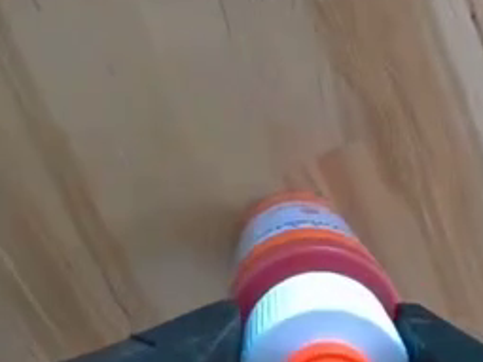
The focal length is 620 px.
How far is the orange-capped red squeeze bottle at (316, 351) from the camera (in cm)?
9.2
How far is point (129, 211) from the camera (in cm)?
18.1
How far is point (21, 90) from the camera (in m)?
0.173
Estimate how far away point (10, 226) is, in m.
0.179
